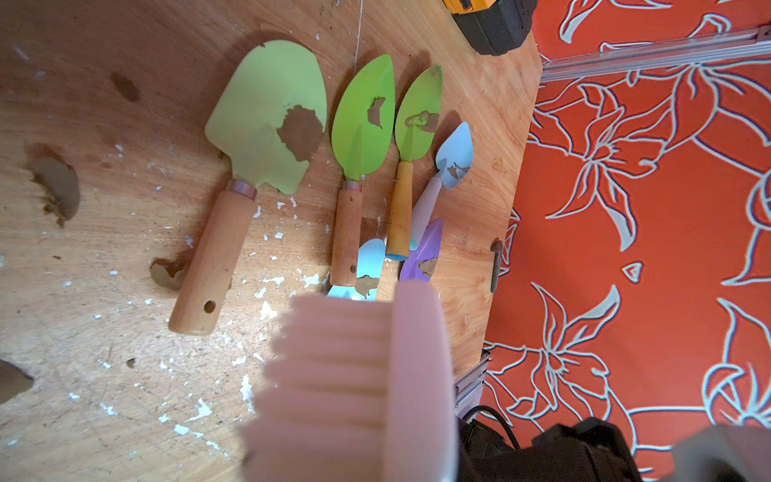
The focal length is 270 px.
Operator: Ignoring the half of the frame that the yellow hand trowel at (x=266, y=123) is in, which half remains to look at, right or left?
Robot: Right
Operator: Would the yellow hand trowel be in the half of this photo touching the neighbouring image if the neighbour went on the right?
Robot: No
